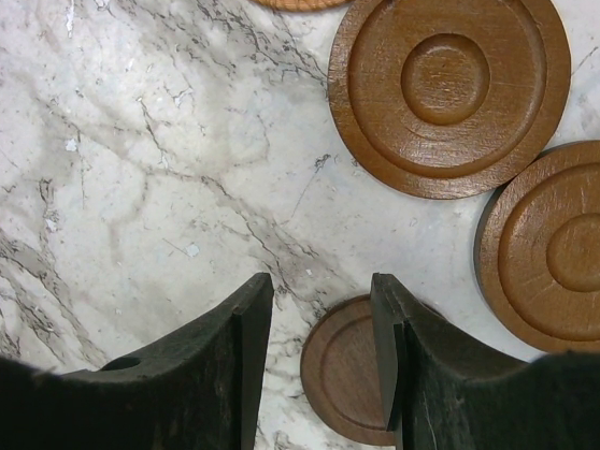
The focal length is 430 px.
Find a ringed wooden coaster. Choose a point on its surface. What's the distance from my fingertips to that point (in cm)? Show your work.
Where the fingertips would meet: pixel (321, 280), depth ≈ 14.9 cm
Ringed wooden coaster: pixel (450, 62), depth ≈ 19.5 cm
Forward = object depth - fingertip depth = 19.5 - 14.9 = 4.6 cm
Right of the fingertips ≈ 5.7 cm
Down from the fingertips ≈ -9.5 cm
Distance = √(forward² + right² + down²) = √(4.6² + 5.7² + (-9.5)²) = 12.0 cm
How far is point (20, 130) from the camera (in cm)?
21.9
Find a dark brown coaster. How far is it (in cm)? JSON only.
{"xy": [340, 377], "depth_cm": 23.0}
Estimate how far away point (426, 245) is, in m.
0.219
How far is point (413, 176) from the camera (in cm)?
20.1
